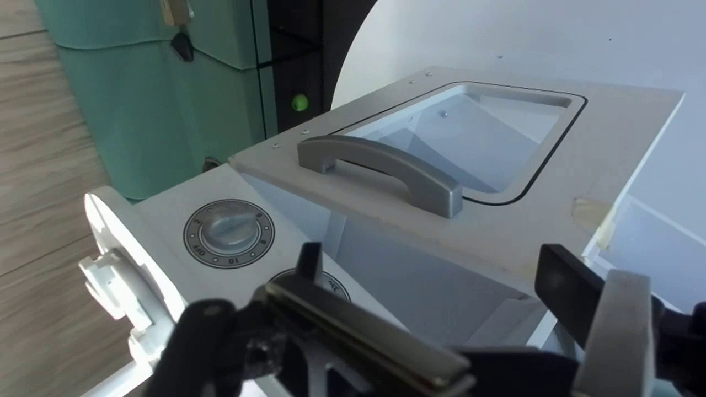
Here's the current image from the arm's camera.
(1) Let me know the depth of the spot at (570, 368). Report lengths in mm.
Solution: About 86 millimeters
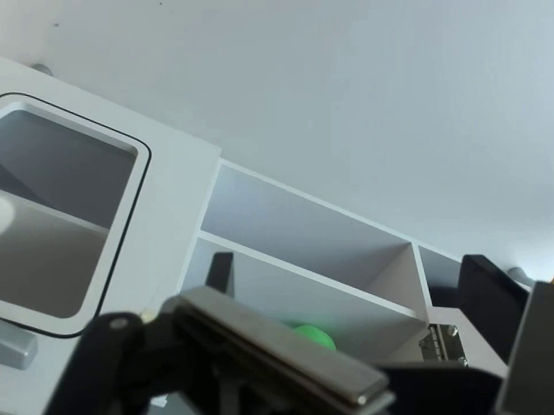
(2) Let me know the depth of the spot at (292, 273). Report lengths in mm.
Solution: About 373 millimeters
